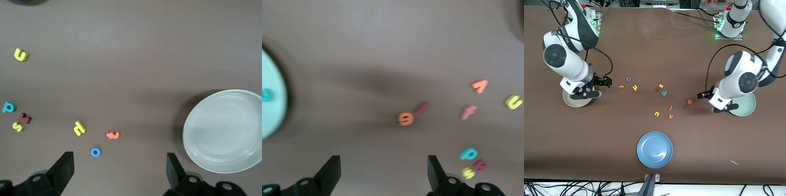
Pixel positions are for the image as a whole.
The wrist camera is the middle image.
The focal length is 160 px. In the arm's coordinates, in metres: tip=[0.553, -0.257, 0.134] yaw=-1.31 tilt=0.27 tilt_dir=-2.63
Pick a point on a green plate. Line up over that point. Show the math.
Green plate: pixel (272, 118)
Going straight down, the gripper lands at: (383, 108)
Error right in the picture ~ -0.189 m
Error up in the picture ~ -0.005 m
Picture right, in the arm's axes = (cos(yaw), sin(yaw)) = (cos(-1.31), sin(-1.31)) = (0.258, -0.966)
Picture up, in the arm's axes = (-sin(yaw), cos(yaw)) = (0.966, 0.258)
Move = error right * picture right + error up * picture up = -0.189 * (0.258, -0.966) + (-0.005) * (0.966, 0.258) = (-0.054, 0.181) m
New position = tip + move = (0.553, -0.257) + (-0.054, 0.181) = (0.499, -0.076) m
Length of the move = sqrt((-0.054)**2 + 0.181**2) = 0.189 m
Lined up already (within 0.02 m)? 0.189 >= 0.02, so no
